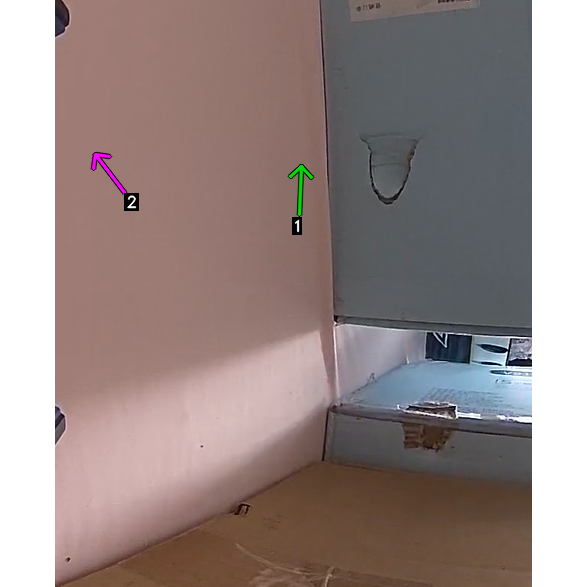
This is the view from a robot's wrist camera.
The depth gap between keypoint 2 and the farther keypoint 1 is 12.4 centimetres.
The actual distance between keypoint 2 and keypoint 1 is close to 14.2 centimetres.
